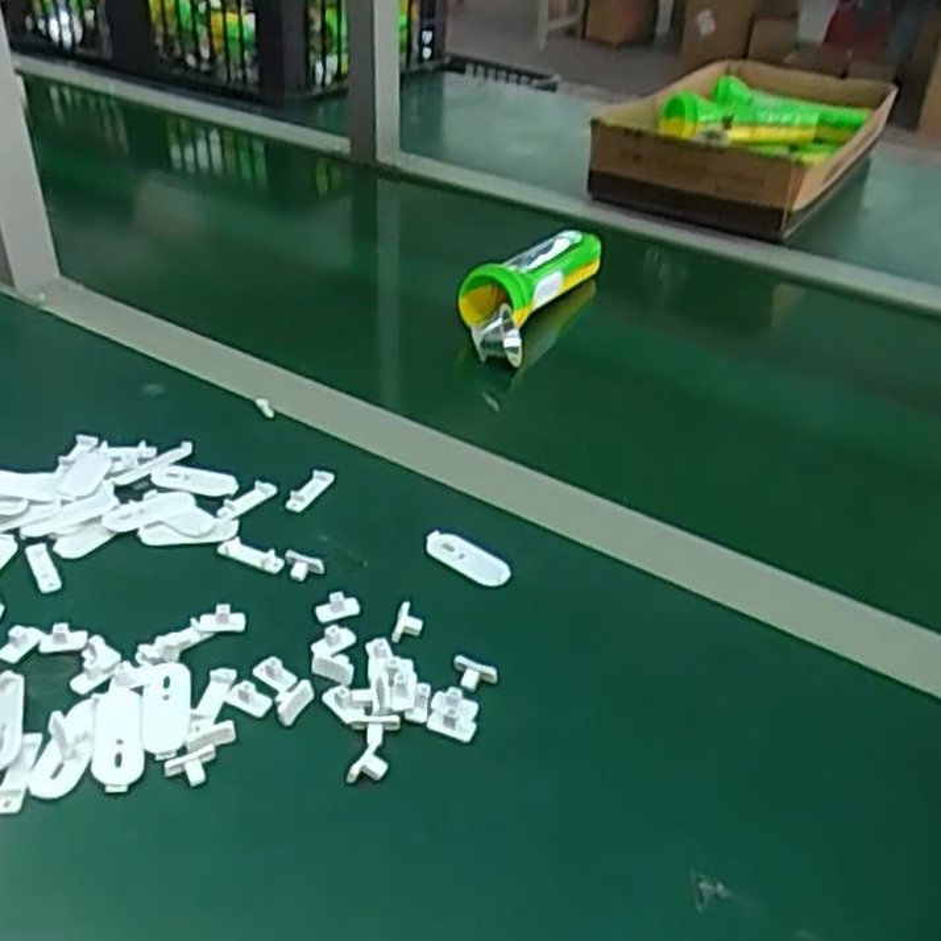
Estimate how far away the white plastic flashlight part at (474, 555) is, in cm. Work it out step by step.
Edge pixels: (426, 537), (508, 582)
True size ≈ 4.8 cm
Apparent size = √((508 - 426)² + (582 - 537)²) = 94 px
Focal length ≈ 950 px
Depth = focal length × true size / apparent size = 950 × 4.8 / 94 = 48.5 cm
